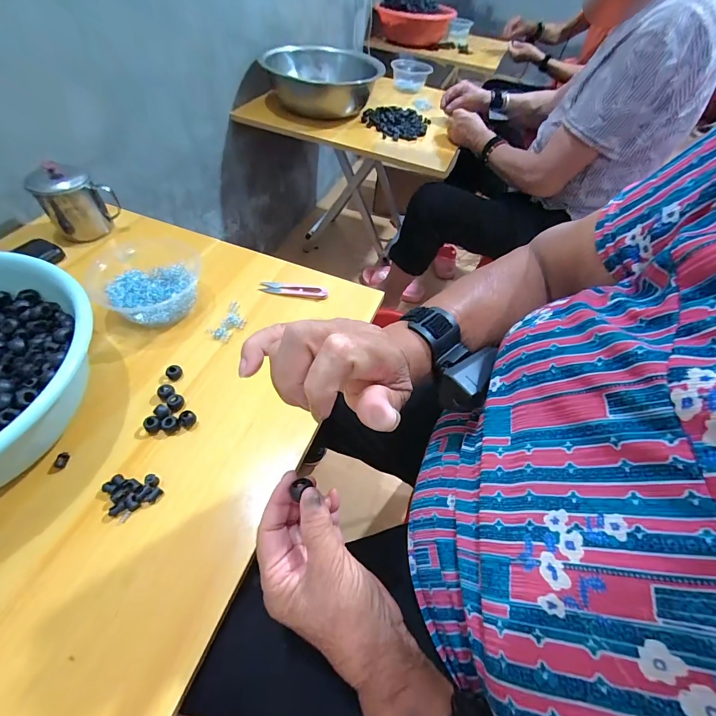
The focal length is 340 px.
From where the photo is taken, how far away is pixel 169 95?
0.80 meters

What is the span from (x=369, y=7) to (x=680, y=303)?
1825 millimetres

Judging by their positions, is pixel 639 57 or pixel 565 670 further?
pixel 639 57

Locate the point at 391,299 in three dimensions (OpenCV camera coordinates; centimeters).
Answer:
(12.1, -20.6, 121.6)

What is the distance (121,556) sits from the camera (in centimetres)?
30.4

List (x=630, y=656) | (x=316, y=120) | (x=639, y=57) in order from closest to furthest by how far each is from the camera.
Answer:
(x=630, y=656)
(x=639, y=57)
(x=316, y=120)

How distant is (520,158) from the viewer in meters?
0.80

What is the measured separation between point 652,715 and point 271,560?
0.679ft

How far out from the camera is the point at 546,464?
7.75 inches

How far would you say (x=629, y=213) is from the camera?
232 millimetres

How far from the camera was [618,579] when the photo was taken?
0.484 feet

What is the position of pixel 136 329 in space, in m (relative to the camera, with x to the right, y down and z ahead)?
(-0.288, -0.038, 0.445)

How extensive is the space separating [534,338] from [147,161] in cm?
96.0

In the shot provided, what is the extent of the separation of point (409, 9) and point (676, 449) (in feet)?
6.00

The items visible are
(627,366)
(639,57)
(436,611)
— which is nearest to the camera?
(627,366)

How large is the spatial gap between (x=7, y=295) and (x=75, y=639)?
35.9 centimetres

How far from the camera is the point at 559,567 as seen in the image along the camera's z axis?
0.17m

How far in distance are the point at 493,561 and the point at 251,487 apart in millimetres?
248

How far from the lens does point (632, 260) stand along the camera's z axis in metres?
0.23

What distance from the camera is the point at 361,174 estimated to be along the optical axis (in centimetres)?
108.9

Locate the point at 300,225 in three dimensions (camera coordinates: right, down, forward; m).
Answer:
(-0.243, -0.559, 1.441)

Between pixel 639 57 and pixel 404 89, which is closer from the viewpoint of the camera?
pixel 639 57
